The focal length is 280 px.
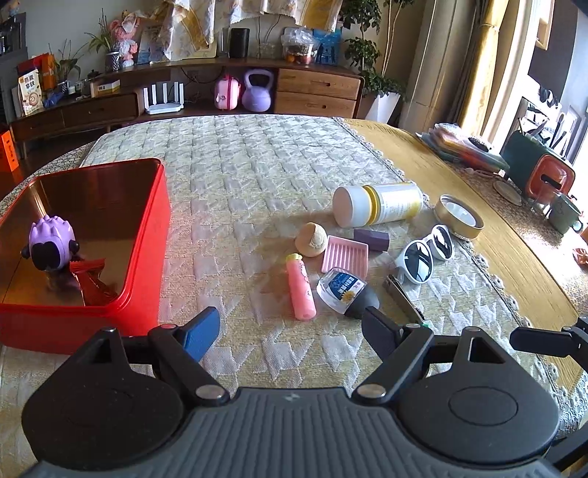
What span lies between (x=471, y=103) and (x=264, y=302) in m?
1.762

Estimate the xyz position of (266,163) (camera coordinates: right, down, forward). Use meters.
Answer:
(-0.035, -0.119, 0.388)

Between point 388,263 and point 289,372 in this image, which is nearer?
point 289,372

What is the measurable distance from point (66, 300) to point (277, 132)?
43.7cm

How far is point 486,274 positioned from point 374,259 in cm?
15.6

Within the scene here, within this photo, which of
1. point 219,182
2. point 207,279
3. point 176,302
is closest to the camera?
point 176,302

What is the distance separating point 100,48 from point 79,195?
5.982 feet

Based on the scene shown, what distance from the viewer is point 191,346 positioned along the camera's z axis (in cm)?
9.7

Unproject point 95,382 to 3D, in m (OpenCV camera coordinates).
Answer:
(-0.052, 0.036, 0.053)

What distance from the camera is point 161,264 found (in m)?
0.223

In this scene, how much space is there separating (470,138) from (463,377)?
0.684m

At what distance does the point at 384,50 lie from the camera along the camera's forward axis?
1395 millimetres

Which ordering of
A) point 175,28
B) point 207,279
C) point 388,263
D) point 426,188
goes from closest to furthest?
point 207,279, point 388,263, point 426,188, point 175,28

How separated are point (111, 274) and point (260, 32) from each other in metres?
1.864

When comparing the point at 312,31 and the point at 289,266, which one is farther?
the point at 312,31

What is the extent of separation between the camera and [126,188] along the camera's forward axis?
26.1cm

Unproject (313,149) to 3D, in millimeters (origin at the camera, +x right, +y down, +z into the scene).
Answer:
(38, -160, 443)

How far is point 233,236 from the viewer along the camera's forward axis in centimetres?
27.1

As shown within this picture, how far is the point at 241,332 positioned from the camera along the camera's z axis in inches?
7.75

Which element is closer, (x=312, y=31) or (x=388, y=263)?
(x=388, y=263)

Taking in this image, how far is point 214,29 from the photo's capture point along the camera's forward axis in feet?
4.098

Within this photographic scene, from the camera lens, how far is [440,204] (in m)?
0.325

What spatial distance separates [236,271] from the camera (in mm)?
240
